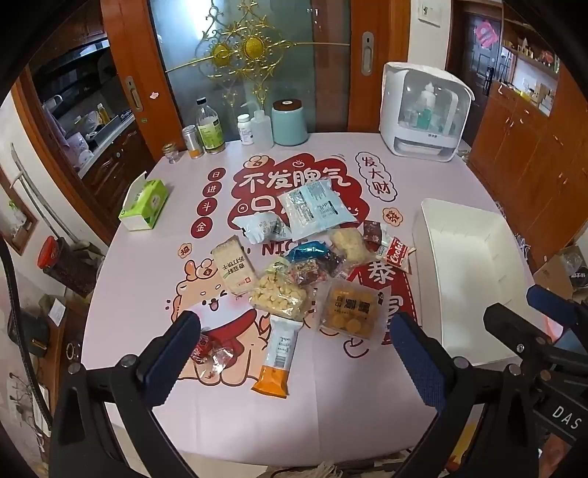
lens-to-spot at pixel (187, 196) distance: 55.9 centimetres.
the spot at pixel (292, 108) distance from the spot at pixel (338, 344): 60.7 centimetres.
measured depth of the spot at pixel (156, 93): 51.9 centimetres.
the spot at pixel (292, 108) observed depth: 56.3 centimetres.
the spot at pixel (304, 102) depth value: 66.1 centimetres.
